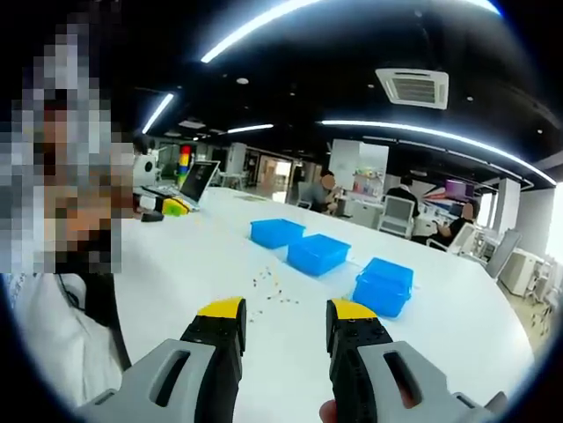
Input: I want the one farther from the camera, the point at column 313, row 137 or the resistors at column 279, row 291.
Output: The point at column 313, row 137 lies farther out.
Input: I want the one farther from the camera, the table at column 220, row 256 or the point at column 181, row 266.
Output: The table at column 220, row 256 lies farther out.
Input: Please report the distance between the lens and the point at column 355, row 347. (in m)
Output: Maybe 0.059 m.
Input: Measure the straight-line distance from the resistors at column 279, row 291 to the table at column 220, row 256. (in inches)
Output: Estimated: 7.2 in.
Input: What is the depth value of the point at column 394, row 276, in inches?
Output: That's 15.0 in.
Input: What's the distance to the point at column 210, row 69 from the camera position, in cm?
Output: 216.5 cm or so.
